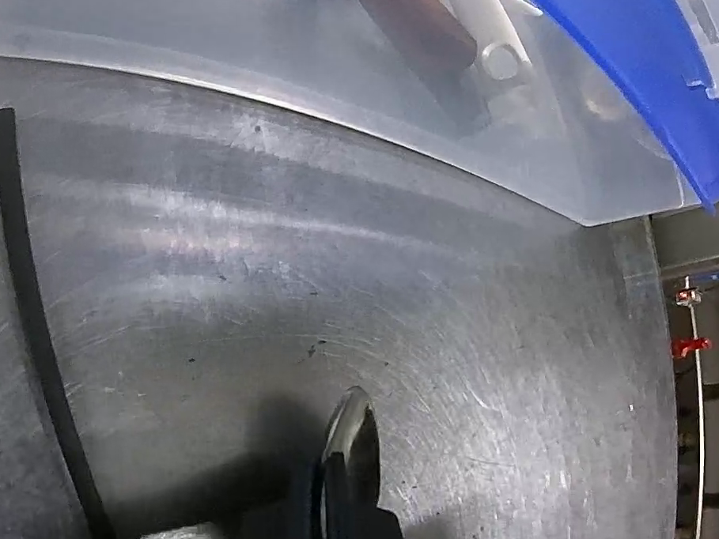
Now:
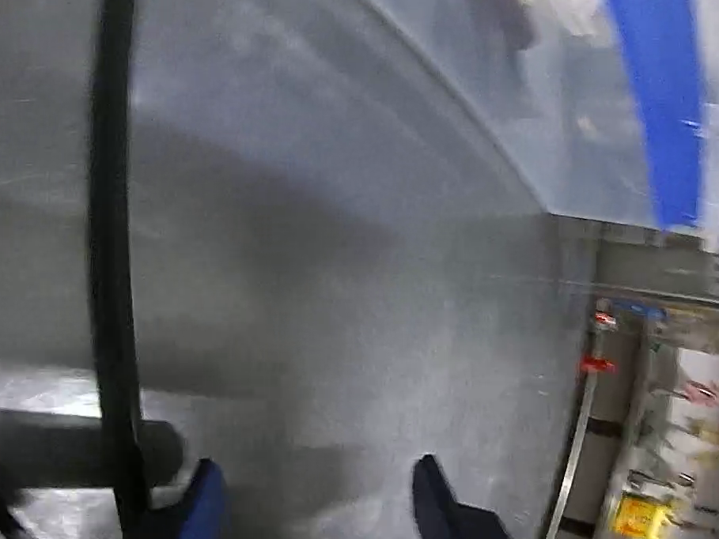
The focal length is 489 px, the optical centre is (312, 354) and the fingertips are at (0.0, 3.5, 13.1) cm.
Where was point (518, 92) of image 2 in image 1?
[484, 118]
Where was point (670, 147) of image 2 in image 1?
[684, 117]
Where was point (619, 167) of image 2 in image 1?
[640, 154]
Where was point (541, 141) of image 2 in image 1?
[543, 156]
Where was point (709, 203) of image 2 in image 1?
out of view
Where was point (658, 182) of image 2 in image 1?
[686, 162]
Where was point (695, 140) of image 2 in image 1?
[714, 103]
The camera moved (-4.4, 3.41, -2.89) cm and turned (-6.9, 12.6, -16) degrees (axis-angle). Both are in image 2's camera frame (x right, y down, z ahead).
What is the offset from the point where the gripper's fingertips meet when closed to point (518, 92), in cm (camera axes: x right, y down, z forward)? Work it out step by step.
Match in image 1: (484, 118)
Lens distortion: too large to triangulate
Estimated depth ≈ 21.3 cm
Right of the camera ≈ 10.8 cm
Down from the camera ≈ -13.8 cm
Offset = (right, down, depth) - fingertips = (10.8, -13.8, 21.3) - (0.0, 3.5, 13.1) = (10.8, -17.3, 8.2) cm
Between the fingers? no
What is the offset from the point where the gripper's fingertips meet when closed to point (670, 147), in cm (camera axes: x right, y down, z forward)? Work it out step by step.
Match in image 1: (684, 117)
Lens distortion: too large to triangulate
Estimated depth ≈ 16.7 cm
Right of the camera ≈ 16.7 cm
Down from the camera ≈ -9.6 cm
Offset = (right, down, depth) - fingertips = (16.7, -9.6, 16.7) - (0.0, 3.5, 13.1) = (16.7, -13.1, 3.6) cm
Between the fingers? no
